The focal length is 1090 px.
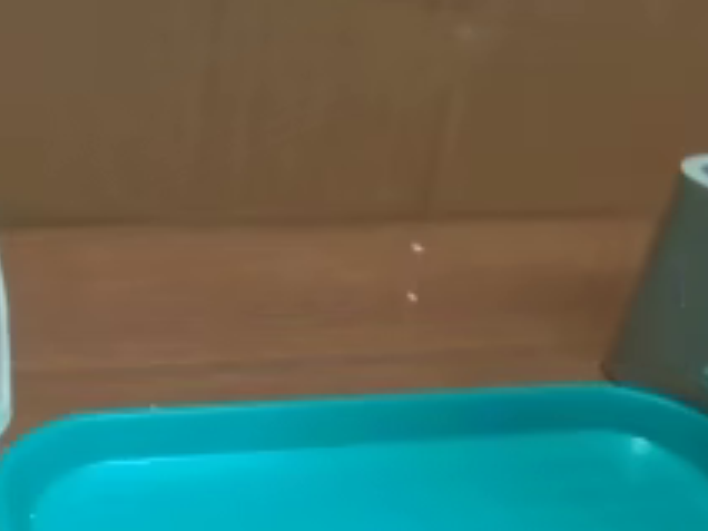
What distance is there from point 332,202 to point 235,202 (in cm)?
6.0

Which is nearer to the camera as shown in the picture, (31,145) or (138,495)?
(138,495)

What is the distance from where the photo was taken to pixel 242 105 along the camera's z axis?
2.022 ft

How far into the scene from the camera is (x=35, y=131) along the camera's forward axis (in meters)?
0.582

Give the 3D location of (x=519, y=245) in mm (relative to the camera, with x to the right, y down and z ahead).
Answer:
(94, -10, 676)

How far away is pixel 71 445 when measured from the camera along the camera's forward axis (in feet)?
1.297

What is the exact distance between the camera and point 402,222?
68.4 cm

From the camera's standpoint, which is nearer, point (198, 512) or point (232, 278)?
point (198, 512)

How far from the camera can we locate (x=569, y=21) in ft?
2.186

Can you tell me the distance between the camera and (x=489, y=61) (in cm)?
66.0

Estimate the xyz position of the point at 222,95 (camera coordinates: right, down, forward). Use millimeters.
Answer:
(-75, -94, 610)

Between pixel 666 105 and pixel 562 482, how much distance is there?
0.342 metres

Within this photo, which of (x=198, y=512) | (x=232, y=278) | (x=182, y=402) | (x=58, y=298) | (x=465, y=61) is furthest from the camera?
(x=465, y=61)

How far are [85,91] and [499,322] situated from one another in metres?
0.250

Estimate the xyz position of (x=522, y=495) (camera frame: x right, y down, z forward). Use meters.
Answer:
(0.063, 0.090, 0.431)

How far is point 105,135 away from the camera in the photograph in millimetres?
596

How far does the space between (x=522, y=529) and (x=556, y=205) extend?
0.341 metres

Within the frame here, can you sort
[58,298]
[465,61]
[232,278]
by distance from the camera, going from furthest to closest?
[465,61], [232,278], [58,298]

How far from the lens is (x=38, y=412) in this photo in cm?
43.4

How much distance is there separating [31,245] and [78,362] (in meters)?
0.133

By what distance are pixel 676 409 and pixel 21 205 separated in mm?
352

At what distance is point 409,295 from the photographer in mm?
591

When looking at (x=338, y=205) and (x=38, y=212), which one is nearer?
(x=38, y=212)
